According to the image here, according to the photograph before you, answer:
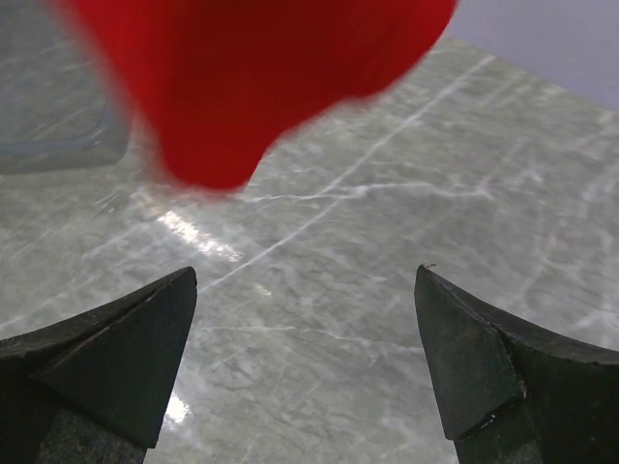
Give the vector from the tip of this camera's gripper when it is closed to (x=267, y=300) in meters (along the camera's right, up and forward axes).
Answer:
(-0.045, -0.054, 0.242)

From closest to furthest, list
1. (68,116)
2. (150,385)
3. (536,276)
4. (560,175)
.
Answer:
(150,385)
(536,276)
(560,175)
(68,116)

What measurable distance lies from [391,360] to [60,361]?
338mm

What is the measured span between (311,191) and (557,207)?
0.279 m

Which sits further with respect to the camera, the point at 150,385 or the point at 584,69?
the point at 584,69

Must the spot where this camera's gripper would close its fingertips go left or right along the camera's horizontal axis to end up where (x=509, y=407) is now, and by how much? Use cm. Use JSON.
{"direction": "right", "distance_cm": 4.4}

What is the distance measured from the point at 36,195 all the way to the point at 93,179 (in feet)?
0.217

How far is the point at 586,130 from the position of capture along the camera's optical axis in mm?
463

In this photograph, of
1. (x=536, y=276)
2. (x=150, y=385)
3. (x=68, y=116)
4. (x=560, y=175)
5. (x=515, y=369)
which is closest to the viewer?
(x=515, y=369)

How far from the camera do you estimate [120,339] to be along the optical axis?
0.307 ft

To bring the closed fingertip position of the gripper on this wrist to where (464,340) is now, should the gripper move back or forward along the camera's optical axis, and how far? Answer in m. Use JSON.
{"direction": "back", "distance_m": 0.051}

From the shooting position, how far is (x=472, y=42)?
509mm

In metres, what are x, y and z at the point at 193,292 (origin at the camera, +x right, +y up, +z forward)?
(-0.047, -0.024, 0.146)

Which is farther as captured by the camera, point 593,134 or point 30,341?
point 593,134

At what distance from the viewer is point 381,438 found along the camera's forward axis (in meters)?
0.346

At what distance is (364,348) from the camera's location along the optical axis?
37.4cm

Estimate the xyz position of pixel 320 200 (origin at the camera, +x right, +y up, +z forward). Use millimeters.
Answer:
(4, 33, 431)

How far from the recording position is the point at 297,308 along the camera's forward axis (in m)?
0.388

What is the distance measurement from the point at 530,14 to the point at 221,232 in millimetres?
439

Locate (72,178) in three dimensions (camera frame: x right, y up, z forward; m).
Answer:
(-0.288, 0.061, 0.444)

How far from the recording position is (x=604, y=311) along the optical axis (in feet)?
1.265

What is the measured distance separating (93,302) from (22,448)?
37.3 cm

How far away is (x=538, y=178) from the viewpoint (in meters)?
0.440

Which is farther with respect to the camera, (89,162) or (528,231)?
(89,162)

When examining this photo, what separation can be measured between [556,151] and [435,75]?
0.576 feet

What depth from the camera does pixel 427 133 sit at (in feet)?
1.518

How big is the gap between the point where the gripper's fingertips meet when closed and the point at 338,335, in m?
0.247
